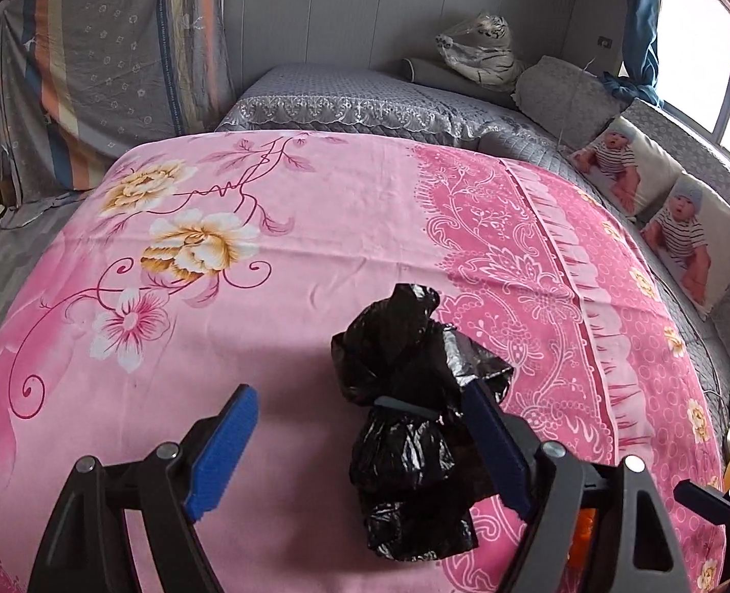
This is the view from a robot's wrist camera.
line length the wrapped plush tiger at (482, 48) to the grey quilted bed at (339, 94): 44.7 inches
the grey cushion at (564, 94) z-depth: 47.1 inches
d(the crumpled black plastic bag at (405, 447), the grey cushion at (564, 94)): 75.8 inches
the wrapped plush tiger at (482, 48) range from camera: 52.4 inches
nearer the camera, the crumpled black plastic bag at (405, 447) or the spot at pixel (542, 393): the crumpled black plastic bag at (405, 447)
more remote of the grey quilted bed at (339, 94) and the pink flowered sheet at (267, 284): the grey quilted bed
